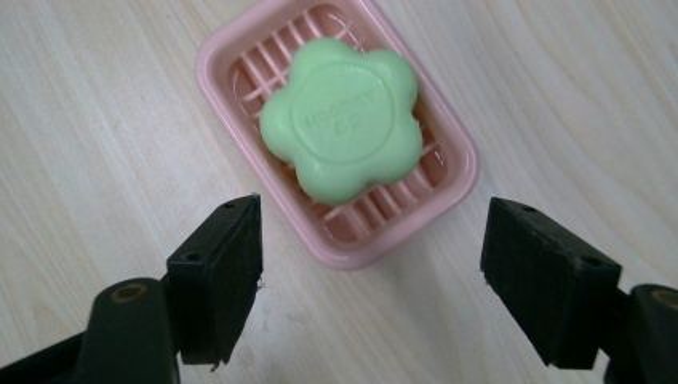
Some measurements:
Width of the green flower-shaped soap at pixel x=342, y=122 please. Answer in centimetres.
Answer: roughly 5.8 cm
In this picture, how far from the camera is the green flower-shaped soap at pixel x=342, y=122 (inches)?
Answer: Around 5.0 in.
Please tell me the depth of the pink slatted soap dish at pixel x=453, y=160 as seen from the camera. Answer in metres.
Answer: Estimated at 0.153 m.
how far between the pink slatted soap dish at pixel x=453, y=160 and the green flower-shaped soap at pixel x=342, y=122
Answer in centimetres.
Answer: 5.6 cm or so.
